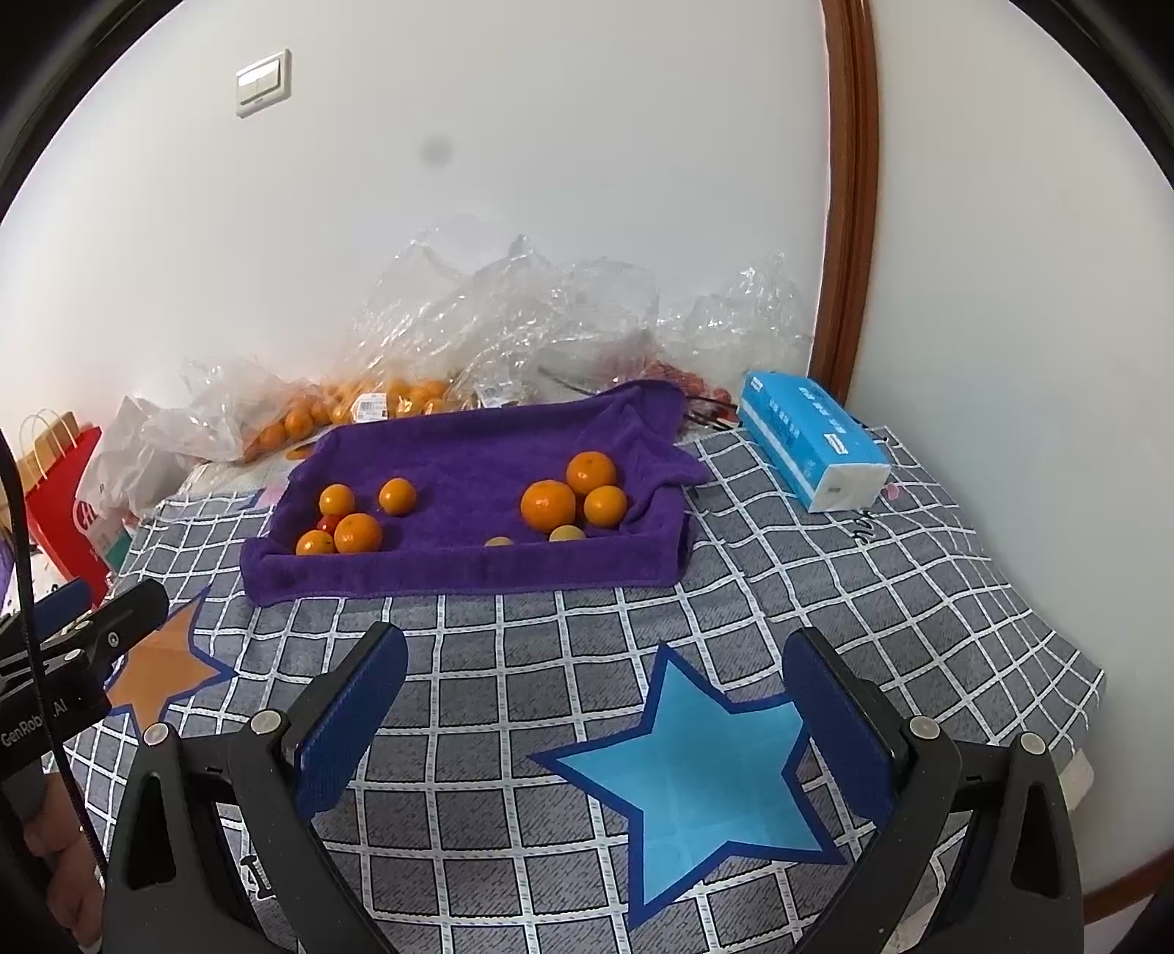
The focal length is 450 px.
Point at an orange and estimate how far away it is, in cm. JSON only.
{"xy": [548, 501], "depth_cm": 33.7}
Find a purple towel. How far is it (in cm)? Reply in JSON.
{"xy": [470, 465], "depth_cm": 43.1}
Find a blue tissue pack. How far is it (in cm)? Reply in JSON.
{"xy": [821, 452], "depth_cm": 33.8}
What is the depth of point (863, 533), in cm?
33.6
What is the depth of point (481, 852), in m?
0.170
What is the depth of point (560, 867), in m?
0.168
